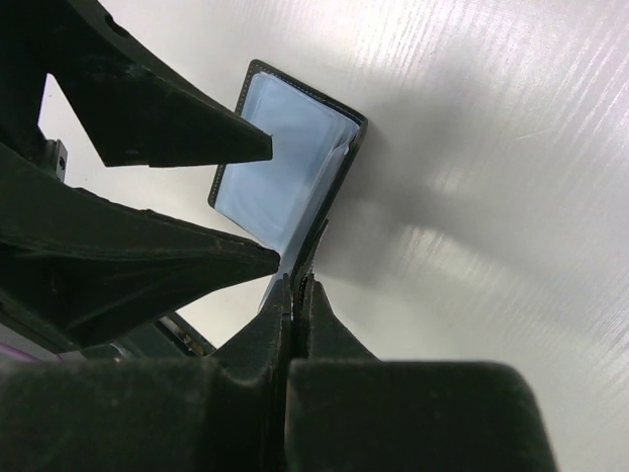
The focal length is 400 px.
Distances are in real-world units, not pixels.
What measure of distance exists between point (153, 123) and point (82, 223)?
0.270ft

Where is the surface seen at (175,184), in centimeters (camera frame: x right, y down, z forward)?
(-10.8, -4.0, 31.0)

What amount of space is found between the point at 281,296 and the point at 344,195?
11.5 cm

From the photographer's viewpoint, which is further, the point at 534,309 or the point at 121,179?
the point at 121,179

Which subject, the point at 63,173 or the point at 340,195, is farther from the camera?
the point at 340,195

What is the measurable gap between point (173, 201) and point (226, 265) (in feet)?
0.61

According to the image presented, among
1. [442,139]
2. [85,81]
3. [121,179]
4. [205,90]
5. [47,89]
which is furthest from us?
[47,89]

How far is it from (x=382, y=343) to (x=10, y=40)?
214mm

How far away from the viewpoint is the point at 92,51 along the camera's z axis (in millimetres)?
137

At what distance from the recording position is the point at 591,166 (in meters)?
0.16

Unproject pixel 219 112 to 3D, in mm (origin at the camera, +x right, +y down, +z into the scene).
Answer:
(-41, -53, 171)

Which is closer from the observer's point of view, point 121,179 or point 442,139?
point 442,139

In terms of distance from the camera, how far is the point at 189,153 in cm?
18.5

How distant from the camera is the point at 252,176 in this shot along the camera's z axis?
25.4cm

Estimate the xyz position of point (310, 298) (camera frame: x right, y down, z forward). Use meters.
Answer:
(-0.001, 0.019, 0.121)

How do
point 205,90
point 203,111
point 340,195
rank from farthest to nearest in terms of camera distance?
point 205,90 → point 340,195 → point 203,111

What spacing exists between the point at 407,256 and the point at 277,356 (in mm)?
147

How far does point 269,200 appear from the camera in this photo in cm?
24.9

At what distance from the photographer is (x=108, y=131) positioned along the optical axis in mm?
167

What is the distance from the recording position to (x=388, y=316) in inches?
8.96

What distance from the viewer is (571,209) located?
0.17 m

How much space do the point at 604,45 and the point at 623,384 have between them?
141 mm

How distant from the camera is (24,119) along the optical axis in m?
0.13
